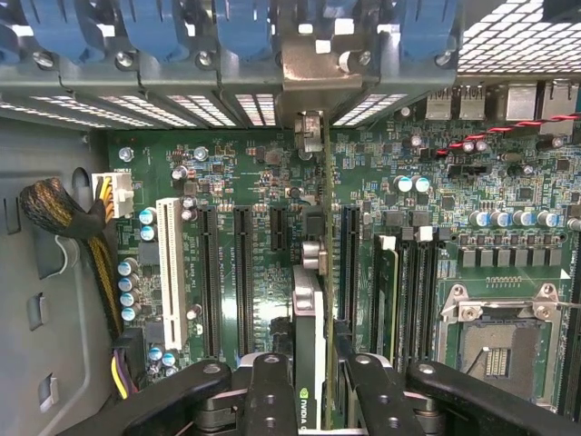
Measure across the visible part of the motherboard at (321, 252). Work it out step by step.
Actual size ≈ 27.6 cm
Edge pixels: (118, 238), (574, 270)
Size in pixels = sqrt((574 - 118)^2 + (270 - 238)^2) = 457 px
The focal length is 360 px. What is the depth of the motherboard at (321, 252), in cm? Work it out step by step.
Distance from the camera = focal length * actual size / size in pixels = 360 * 27.6 / 457 = 21.7 cm
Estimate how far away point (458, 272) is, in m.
0.215
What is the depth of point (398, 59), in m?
0.092
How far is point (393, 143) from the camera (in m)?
0.204
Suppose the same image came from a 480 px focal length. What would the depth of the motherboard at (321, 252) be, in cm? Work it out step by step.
Distance from the camera = focal length * actual size / size in pixels = 480 * 27.6 / 457 = 29.0 cm
